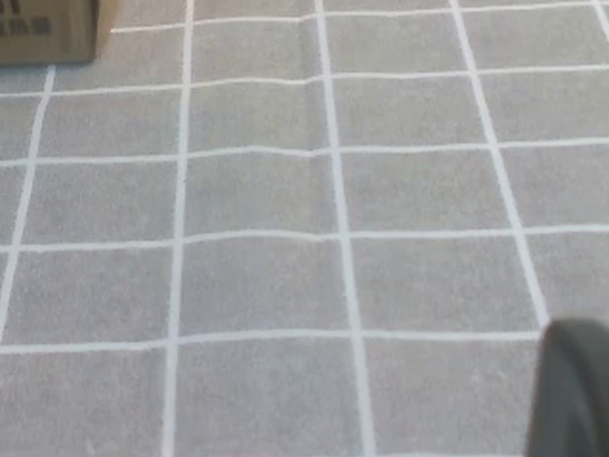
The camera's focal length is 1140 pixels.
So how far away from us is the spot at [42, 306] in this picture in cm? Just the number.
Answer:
31.3
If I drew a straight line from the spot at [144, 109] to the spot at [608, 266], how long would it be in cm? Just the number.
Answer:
15.3
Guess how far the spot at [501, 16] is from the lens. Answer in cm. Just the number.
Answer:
42.0
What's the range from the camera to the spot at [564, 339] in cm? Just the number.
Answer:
11.5
